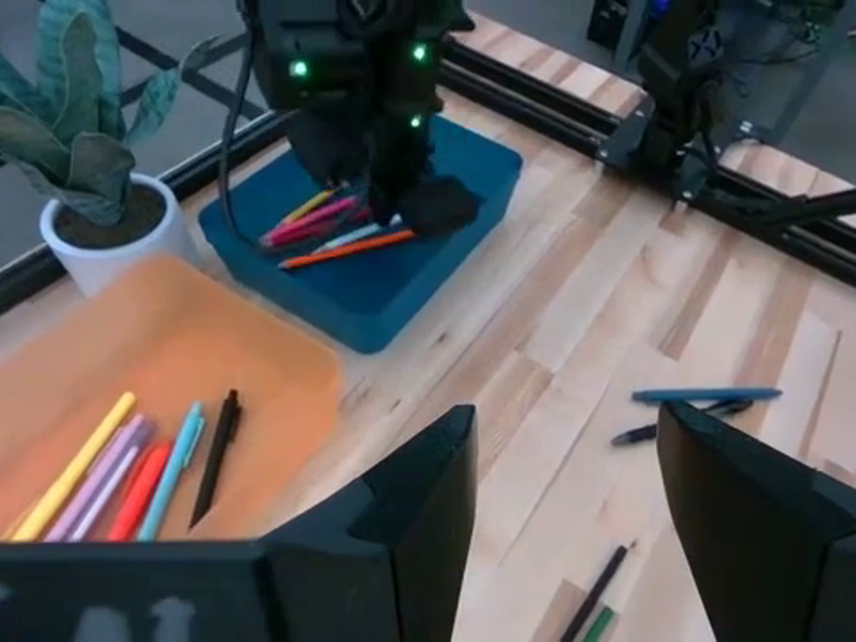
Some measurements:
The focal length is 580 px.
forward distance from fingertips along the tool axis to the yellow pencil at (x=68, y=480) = 235 millimetres.
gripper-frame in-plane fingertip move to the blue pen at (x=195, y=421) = 249 millimetres left, 158 millimetres down.
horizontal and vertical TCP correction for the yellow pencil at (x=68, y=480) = 316 millimetres left, 178 millimetres down.
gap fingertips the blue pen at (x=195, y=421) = 408 millimetres.
